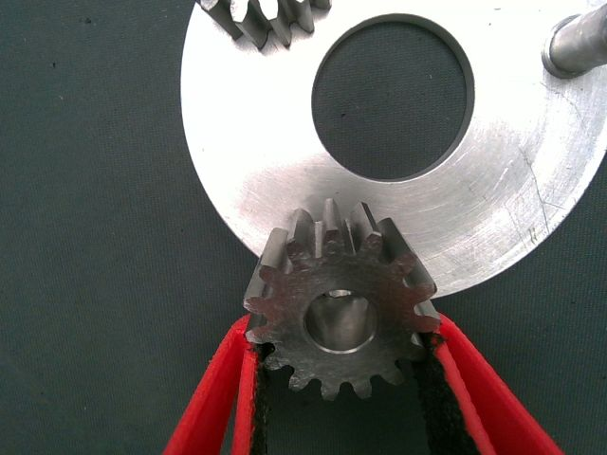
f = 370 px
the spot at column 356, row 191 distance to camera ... 5 inches.
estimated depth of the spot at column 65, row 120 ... 5 inches.
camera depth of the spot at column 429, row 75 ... 5 inches.
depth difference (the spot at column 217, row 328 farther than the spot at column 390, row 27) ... 1 inch.
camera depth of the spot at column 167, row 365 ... 6 inches.
